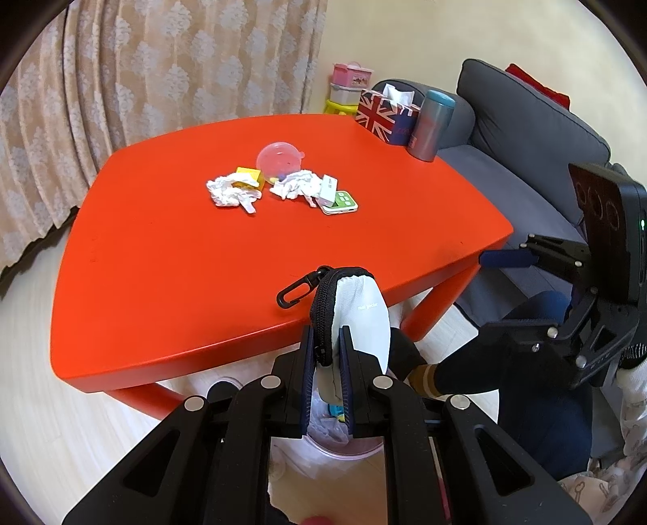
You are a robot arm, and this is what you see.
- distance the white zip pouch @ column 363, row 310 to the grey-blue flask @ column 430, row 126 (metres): 0.456
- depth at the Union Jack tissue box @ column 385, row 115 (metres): 0.462
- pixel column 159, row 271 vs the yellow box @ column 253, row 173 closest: pixel column 159, row 271
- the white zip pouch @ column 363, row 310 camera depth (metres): 0.144
